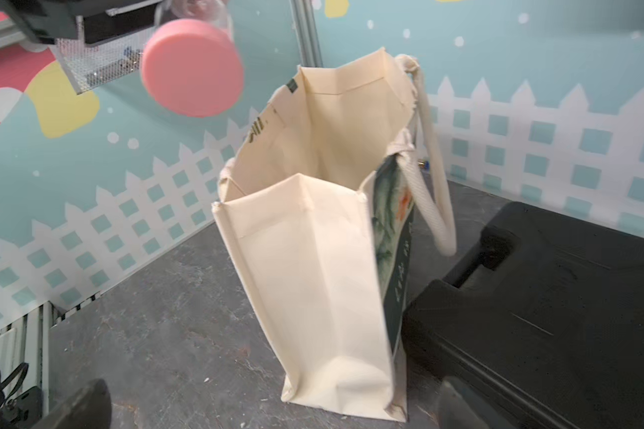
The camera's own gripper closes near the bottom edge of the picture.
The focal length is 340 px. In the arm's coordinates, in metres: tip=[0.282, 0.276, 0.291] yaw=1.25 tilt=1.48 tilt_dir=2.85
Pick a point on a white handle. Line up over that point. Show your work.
White handle: at (437, 220)
Where the gripper would land: below the image
Offset right in the image ≈ 0.110 m
Offset up in the image ≈ 0.174 m
Image right, in the arm's axes = (cos(yaw), sin(yaw)) = (cos(1.25), sin(1.25)) = (0.315, 0.949)
Image up, in the arm's axes = (-sin(yaw), cos(yaw)) = (-0.949, 0.315)
Move = offset right × image right + offset up × image up = 0.110 × (0.315, 0.949) + 0.174 × (-0.949, 0.315) = (-0.130, 0.159) m
Target = tip + move = (0.282, 0.276) + (-0.130, 0.159) = (0.152, 0.435) m
Length of the move = √((-0.130)² + 0.159²) = 0.205 m
Lined up before the move (within 0.02 m)? 0.205 ≥ 0.02, so no
